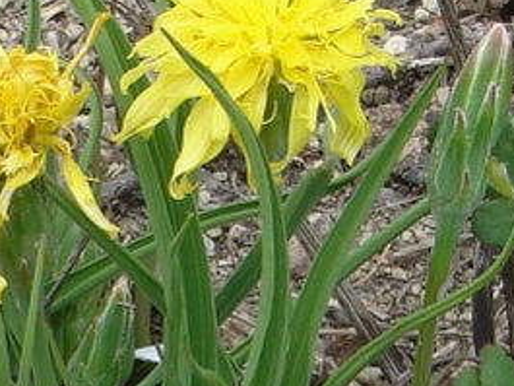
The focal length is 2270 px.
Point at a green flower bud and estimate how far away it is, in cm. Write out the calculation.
Location: (472, 127)
Opposite edges: (443, 224), (501, 24)
Size in pixels = √((501 - 443)² + (224 - 24)²) = 208 px
Physical size ≈ 3.0 cm
Depth = focal length · physical size / size in pixels = 2270 · 3.0 / 208 = 32.7 cm
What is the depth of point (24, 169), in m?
0.32
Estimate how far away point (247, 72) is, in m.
0.32
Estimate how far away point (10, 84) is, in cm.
31.5
